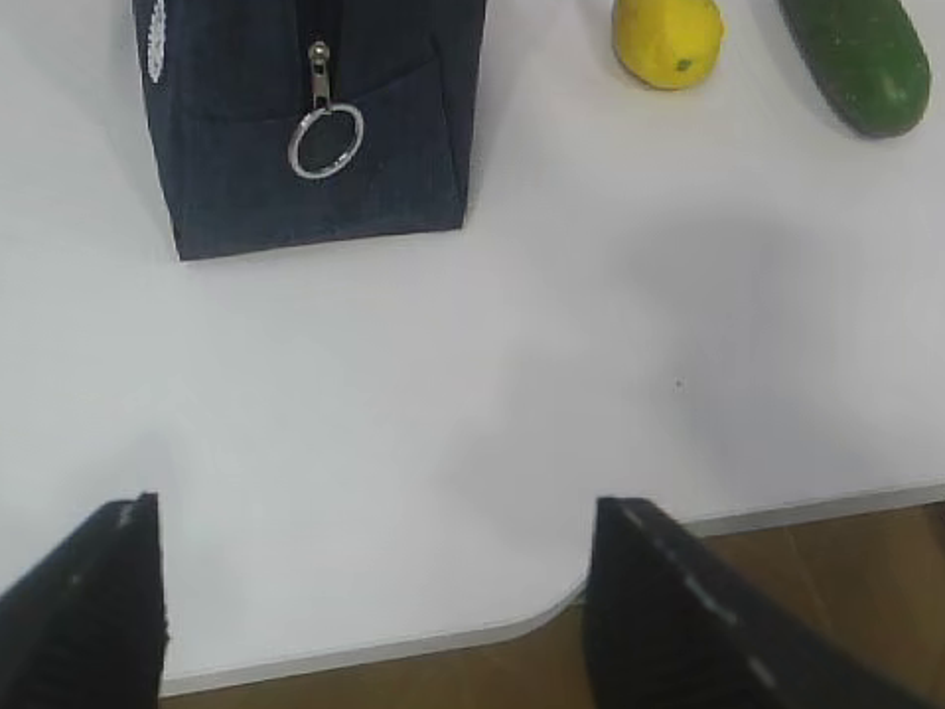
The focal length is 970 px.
**Question:** hand lined up w/ the navy fabric lunch bag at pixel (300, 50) to within 30 mm?
**Answer:** No.

**Question:** Along the viewing direction, how far away is the navy fabric lunch bag? No need to be exact. Use a full sentence.
**Answer:** The depth of the navy fabric lunch bag is 357 mm.

